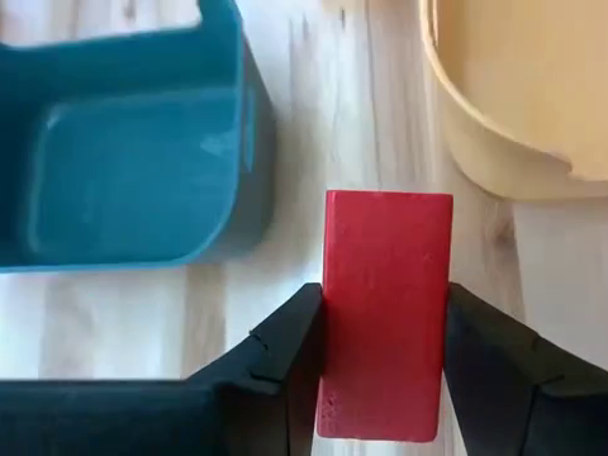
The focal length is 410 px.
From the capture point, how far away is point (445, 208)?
92 millimetres

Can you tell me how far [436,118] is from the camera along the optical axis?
246 mm

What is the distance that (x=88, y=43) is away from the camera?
0.26 m

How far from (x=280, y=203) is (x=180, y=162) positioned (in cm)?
7.6

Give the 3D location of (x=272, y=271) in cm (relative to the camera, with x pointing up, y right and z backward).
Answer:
(-2.7, -1.8, -25.6)

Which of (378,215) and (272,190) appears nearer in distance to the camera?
(378,215)

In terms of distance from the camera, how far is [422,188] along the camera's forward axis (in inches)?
9.49

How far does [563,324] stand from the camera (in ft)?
0.68

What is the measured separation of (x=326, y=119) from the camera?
0.871ft

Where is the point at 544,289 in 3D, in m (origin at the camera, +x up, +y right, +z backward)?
(-0.034, 0.133, -0.213)

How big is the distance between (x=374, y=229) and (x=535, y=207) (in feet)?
0.57

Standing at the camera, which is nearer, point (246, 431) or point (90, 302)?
point (246, 431)

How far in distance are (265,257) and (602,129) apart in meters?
0.21

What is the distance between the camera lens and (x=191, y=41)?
9.76 inches

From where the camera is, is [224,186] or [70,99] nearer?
[224,186]

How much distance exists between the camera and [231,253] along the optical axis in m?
0.23

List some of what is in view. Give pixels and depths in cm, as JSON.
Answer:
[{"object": "red block", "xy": [386, 274], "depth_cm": 9.3}]

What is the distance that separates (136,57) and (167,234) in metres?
0.11
